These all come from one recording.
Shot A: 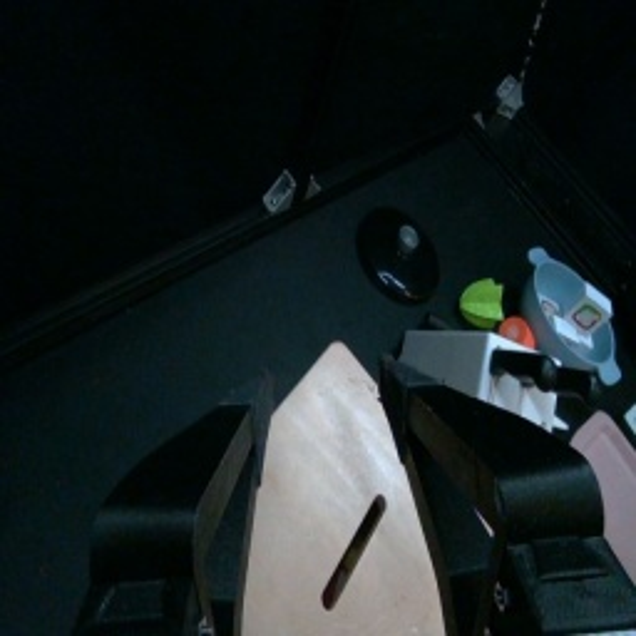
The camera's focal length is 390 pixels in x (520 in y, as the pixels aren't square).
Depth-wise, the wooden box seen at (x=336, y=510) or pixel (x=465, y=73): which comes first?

The wooden box seen at (x=336, y=510)

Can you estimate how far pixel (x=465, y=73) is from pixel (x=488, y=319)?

0.278 meters

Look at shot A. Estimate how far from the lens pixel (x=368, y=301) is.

0.413 meters

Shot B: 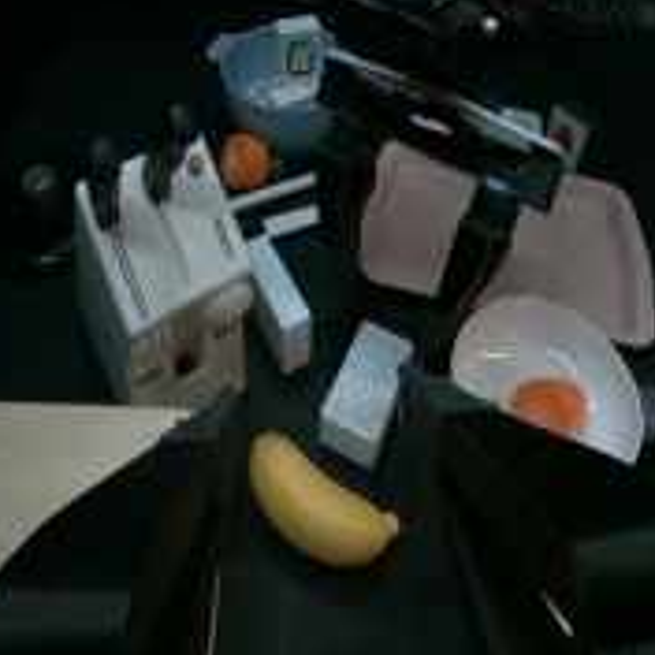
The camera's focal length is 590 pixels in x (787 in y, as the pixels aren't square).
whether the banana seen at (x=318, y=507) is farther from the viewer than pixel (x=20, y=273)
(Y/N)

N

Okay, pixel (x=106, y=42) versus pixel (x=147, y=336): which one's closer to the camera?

Pixel (x=147, y=336)

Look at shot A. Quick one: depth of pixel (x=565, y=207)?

0.638 meters

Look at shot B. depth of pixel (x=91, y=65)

0.545 meters

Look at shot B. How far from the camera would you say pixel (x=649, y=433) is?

0.324 meters

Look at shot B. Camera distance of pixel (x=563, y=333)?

0.361 meters

